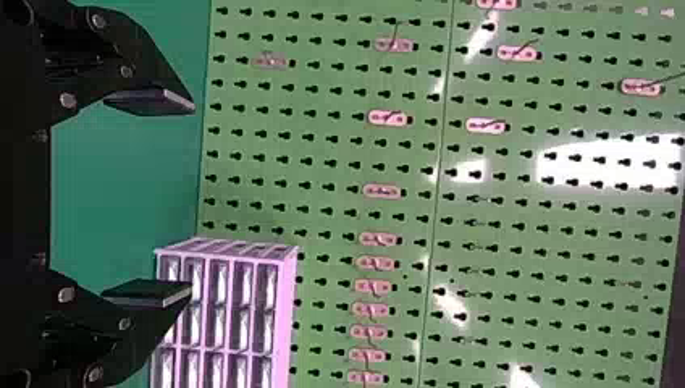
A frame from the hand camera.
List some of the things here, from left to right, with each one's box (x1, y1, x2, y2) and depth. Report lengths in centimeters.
- purple drawer organizer: [150, 238, 299, 388]; 59.1 cm
- green metal pegboard: [199, 0, 685, 388]; 74.6 cm
- pink pegboard hook: [252, 52, 288, 70]; 72.2 cm
- pink pegboard hook: [349, 348, 386, 362]; 73.8 cm
- pink pegboard hook: [351, 325, 388, 340]; 73.6 cm
- pink pegboard hook: [352, 302, 389, 318]; 73.6 cm
- pink pegboard hook: [354, 280, 393, 296]; 73.2 cm
- pink pegboard hook: [355, 255, 396, 272]; 73.2 cm
- pink pegboard hook: [359, 231, 401, 247]; 72.8 cm
- pink pegboard hook: [362, 183, 402, 199]; 72.5 cm
- pink pegboard hook: [368, 110, 412, 128]; 71.5 cm
- pink pegboard hook: [375, 37, 414, 53]; 71.3 cm
- pink pegboard hook: [467, 118, 507, 134]; 71.5 cm
- pink pegboard hook: [498, 45, 540, 63]; 70.2 cm
- pink pegboard hook: [620, 78, 664, 97]; 69.4 cm

